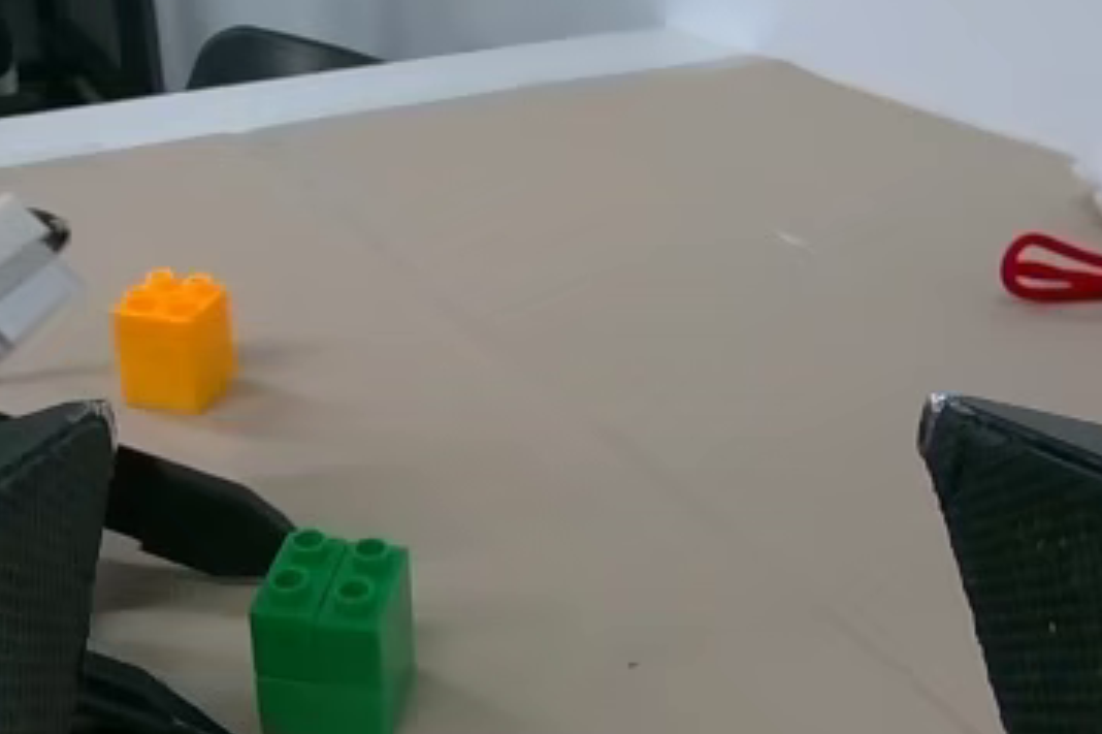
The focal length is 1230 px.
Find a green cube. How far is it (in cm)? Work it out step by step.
Pixel: (332, 642)
Edges: (252, 639), (413, 639)
Apparent span = 413 − 252 = 161 px
True span ≈ 3.8 cm
Depth = focal length × true span ÷ apparent span = 1230 × 3.8 ÷ 161 = 29.0 cm
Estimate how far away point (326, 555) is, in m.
0.286
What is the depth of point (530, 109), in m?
0.764
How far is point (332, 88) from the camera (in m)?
0.809
